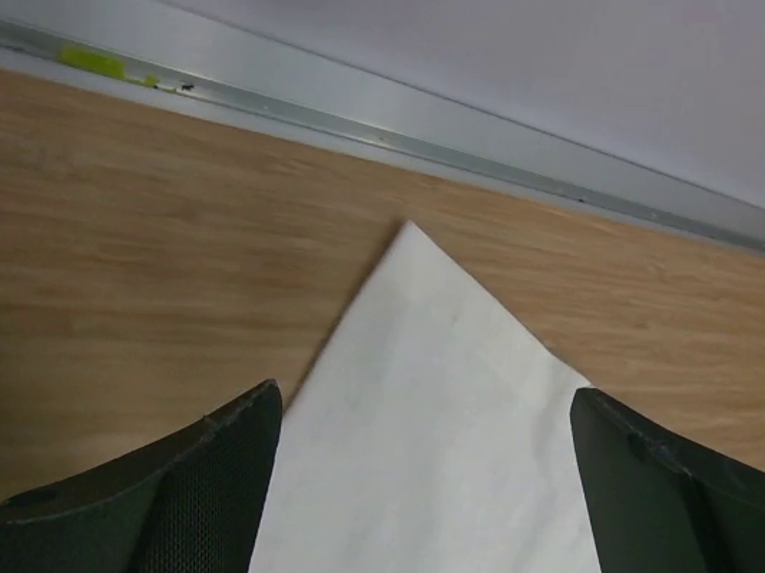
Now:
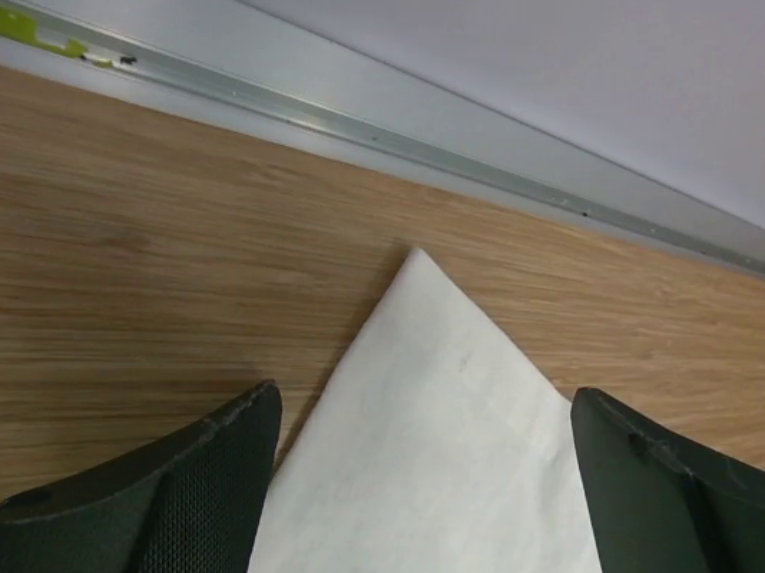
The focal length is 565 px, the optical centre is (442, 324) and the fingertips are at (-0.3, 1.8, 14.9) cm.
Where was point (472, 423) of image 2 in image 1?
[464, 371]
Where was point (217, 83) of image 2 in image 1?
[254, 101]
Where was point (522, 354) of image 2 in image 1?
[511, 315]
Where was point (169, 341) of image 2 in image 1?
[212, 288]
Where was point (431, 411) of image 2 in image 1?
[426, 356]
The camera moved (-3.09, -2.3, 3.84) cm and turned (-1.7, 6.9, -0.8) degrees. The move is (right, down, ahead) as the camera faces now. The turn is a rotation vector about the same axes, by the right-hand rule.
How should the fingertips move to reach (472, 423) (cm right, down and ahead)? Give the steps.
Match in image 1: (464, 371)
Lens distortion: small
With the camera's turn undone = (464, 371) rotated by (1.7, -6.9, 0.8) degrees = (395, 354)
Parallax in x = 395 − 472 = -77 px
Pixels from centre = 395 − 442 = -47 px
Depth = (focal length × move right − pixels from centre × move ahead) / parallax = (565 × (-3.09) − (-47) × 3.84) / (-77) = (-1745.85 − (-180.48)) / (-77) = -1565.37 / (-77) = 20.3 cm
Right of the camera = (x − centre x) × depth / focal length = (472 − 442) × 20.3 / 565 = 1.1 cm
Down from the camera = (y − centre y) × depth / focal length = (423 − 324) × 20.3 / 565 = 3.6 cm
From the fingertips = (right, down, depth) − fingertips = (1.1, 3.6, 20.3) − (-0.3, 1.8, 14.9) = (1.4, 1.8, 5.4) cm
Between the fingers? no
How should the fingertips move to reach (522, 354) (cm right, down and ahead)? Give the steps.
Match in image 1: (511, 315)
Lens distortion: small
With the camera's turn undone = (511, 315) rotated by (1.7, -6.9, 0.8) degrees = (443, 299)
Parallax in x = 443 − 522 = -79 px
Pixels from centre = 443 − 442 = 1 px
Depth = (focal length × move right − pixels from centre × move ahead) / parallax = (565 × (-3.09) − 1 × 3.84) / (-79) = (-1745.85 − 3.84) / (-79) = -1749.69 / (-79) = 22.1 cm
Right of the camera = (x − centre x) × depth / focal length = (522 − 442) × 22.1 / 565 = 3.1 cm
Down from the camera = (y − centre y) × depth / focal length = (354 − 324) × 22.1 / 565 = 1.2 cm
From the fingertips = (right, down, depth) − fingertips = (3.1, 1.2, 22.1) − (-0.3, 1.8, 14.9) = (3.4, -0.6, 7.2) cm
Between the fingers? no
